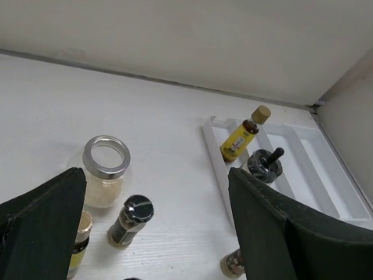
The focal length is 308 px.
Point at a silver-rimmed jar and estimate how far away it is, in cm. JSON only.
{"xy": [105, 171], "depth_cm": 42.4}
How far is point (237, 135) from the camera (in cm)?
62.7
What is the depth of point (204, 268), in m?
0.503
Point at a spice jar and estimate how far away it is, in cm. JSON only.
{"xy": [128, 220], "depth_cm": 40.4}
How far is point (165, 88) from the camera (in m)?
0.760
